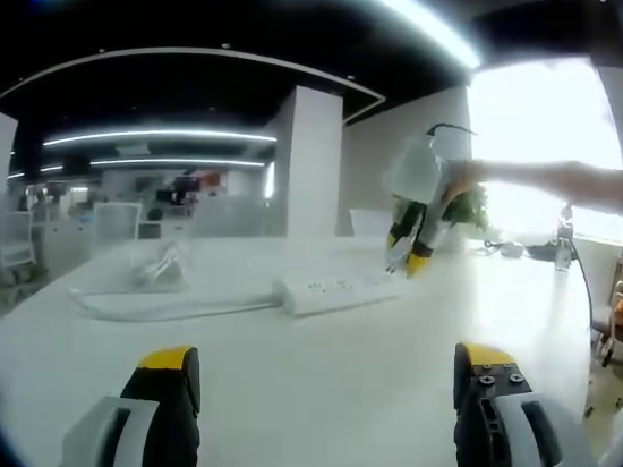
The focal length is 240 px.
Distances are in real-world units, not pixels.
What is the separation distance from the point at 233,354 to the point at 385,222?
4.984 ft

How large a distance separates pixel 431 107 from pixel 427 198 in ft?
8.705

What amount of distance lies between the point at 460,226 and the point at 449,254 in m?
0.182

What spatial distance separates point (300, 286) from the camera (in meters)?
0.318

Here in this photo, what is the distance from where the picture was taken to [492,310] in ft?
0.903

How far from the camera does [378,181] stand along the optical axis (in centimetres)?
295.2

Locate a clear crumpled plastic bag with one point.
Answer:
(161,262)

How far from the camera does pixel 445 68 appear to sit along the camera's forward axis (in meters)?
1.863

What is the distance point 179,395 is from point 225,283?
328 mm

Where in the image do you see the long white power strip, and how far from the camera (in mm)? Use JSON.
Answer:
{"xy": [333, 291], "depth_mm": 310}

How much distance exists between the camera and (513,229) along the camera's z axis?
1495 millimetres

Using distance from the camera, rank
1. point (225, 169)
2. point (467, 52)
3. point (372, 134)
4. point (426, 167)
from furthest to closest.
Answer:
point (225, 169)
point (372, 134)
point (467, 52)
point (426, 167)

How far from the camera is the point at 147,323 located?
22.1 centimetres

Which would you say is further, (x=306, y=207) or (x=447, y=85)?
(x=306, y=207)

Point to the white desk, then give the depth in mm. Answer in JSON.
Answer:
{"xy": [322, 418], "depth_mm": 119}

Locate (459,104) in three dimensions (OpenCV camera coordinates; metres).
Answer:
(1.534, -1.346, 1.892)

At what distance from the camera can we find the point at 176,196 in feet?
11.755

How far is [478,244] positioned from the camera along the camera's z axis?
1059 millimetres

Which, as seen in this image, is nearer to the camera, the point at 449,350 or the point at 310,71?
the point at 449,350

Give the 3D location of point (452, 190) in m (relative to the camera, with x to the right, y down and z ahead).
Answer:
(0.194, -0.059, 0.288)
